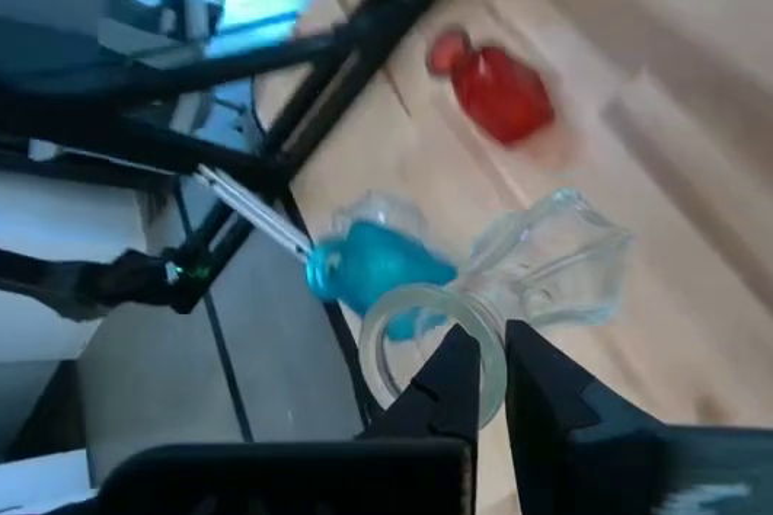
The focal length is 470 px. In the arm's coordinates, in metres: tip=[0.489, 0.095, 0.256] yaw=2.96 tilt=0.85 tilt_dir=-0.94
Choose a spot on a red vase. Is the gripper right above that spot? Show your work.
Red vase: pixel (501, 93)
Where the gripper would land: (714, 346)
Gap right in the picture ~ -0.113 m
Gap up in the picture ~ 0.188 m
Picture right, in the arm's axes = (cos(yaw), sin(yaw)) = (cos(2.96), sin(2.96)) = (-0.984, 0.181)
Picture up, in the arm's axes = (-sin(yaw), cos(yaw)) = (-0.181, -0.984)
Move = gap right * picture right + gap up * picture up = -0.113 * (-0.984, 0.181) + 0.188 * (-0.181, -0.984) = (0.077, -0.205) m
Goal = tip + move = (0.489, 0.095) + (0.077, -0.205) = (0.566, -0.110) m
Length of the move = sqrt(0.077**2 + (-0.205)**2) = 0.219 m
Lined up (within 0.02 m)? 0.219 >= 0.02, so no
